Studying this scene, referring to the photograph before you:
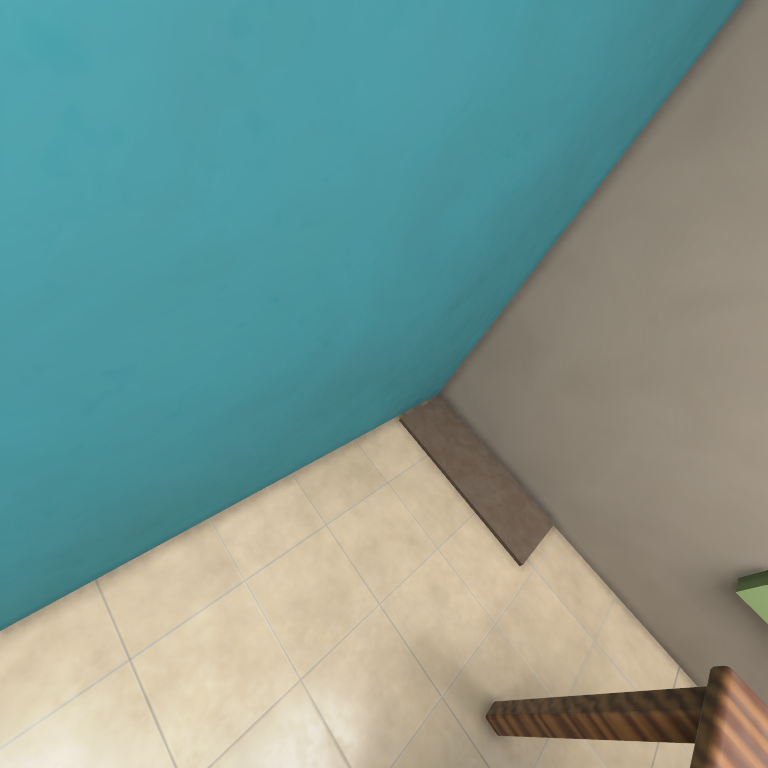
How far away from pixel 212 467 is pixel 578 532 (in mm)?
1460

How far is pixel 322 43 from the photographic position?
1.284 ft

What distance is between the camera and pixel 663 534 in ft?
4.52

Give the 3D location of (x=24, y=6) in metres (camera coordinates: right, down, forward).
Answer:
(-0.239, -0.251, 0.258)

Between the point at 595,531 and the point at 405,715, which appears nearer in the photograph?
the point at 405,715

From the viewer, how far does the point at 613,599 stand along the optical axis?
5.151 feet

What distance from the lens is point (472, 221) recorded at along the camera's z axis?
2.807 ft

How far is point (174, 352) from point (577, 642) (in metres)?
1.63

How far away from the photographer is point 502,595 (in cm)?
140.3

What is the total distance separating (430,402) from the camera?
185.9cm

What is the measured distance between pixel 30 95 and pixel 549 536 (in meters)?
1.88

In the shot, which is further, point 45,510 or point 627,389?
point 627,389

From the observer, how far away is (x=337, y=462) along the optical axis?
1.49 meters

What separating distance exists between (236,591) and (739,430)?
5.018 feet

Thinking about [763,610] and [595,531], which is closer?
[763,610]

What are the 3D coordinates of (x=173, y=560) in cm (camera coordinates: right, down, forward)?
(-59.7, 50.1, 110.1)

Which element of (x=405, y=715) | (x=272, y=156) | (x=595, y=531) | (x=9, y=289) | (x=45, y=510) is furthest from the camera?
(x=595, y=531)

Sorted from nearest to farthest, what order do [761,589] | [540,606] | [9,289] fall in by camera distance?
[9,289]
[761,589]
[540,606]

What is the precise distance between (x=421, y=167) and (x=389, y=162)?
76 mm

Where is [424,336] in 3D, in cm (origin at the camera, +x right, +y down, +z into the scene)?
(12.6, -14.7, 120.5)

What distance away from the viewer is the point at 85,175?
349 millimetres

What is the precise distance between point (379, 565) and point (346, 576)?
12.2 centimetres

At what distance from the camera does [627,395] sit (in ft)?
4.32
